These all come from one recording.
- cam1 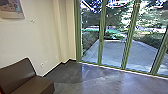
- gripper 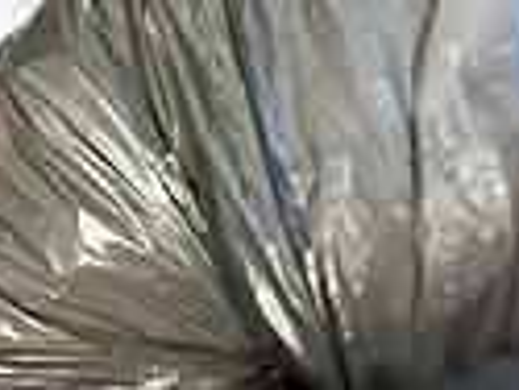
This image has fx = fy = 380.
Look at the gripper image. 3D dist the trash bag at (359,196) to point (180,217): 6.6 centimetres
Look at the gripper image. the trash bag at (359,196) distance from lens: 12.9 centimetres
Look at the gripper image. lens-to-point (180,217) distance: 14.3 centimetres
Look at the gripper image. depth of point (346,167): 13.0 centimetres
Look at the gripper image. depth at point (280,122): 13.4 centimetres
